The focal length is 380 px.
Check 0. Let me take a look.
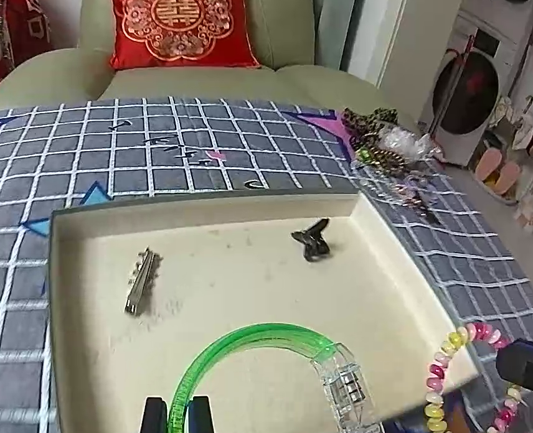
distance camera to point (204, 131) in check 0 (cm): 47.4
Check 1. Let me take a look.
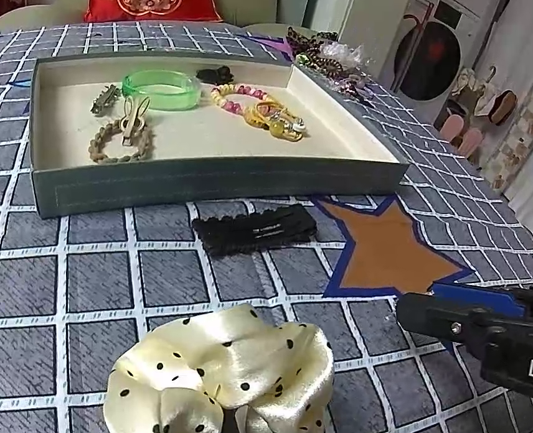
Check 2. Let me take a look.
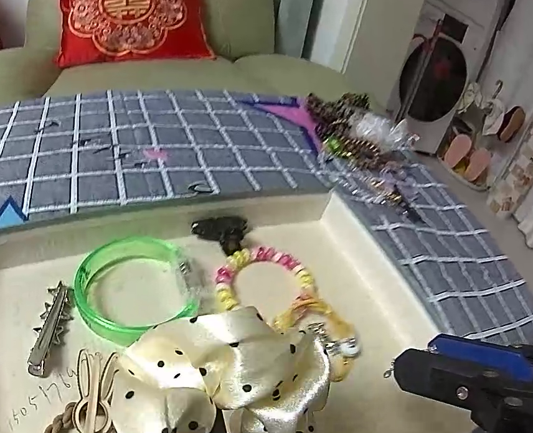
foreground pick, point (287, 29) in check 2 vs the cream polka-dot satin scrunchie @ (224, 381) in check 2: cream polka-dot satin scrunchie @ (224, 381) in check 2
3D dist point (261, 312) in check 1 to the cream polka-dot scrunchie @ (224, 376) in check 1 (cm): 10.4
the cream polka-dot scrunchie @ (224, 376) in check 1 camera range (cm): 9.3
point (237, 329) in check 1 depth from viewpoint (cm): 9.9
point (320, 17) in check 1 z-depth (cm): 141.5
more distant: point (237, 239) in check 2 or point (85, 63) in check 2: point (85, 63) in check 2
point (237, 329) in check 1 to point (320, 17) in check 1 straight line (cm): 158.6
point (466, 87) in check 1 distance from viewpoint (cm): 204.8
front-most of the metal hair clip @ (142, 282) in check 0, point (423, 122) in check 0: metal hair clip @ (142, 282) in check 0
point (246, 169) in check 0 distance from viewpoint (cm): 42.6
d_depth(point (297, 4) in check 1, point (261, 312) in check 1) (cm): 118.7
